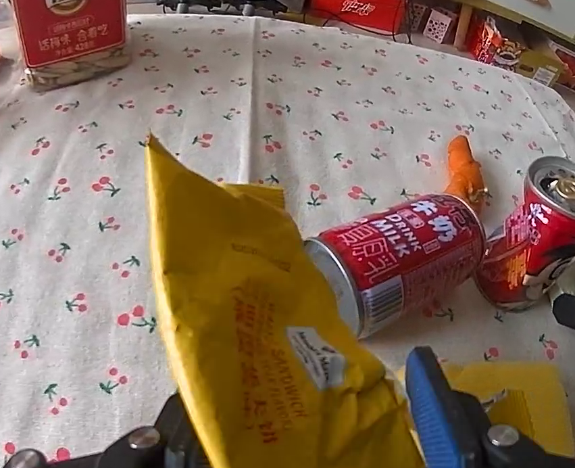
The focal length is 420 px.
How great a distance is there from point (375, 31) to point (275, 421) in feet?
4.031

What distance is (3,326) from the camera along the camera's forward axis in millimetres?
164

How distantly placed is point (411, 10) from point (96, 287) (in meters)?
1.257

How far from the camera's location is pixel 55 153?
232 mm

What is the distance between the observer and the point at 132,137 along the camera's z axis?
248 millimetres

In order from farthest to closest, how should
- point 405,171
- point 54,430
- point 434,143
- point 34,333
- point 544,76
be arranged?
1. point 544,76
2. point 434,143
3. point 405,171
4. point 34,333
5. point 54,430

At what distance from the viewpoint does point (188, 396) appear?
2.95 inches

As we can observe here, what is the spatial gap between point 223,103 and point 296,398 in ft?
0.758

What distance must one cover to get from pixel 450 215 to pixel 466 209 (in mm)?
14

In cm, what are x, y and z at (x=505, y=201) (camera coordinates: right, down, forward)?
(15.8, -2.5, 27.3)

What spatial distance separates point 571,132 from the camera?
36.5 cm

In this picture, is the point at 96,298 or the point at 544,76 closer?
the point at 96,298

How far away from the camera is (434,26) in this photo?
3.716ft

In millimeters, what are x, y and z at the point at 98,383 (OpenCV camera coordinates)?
(-83, 63, 159)

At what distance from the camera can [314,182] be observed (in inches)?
9.93

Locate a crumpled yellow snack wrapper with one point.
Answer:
[265,343]

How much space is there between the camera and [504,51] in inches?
40.68

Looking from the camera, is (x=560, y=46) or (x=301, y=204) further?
(x=560, y=46)
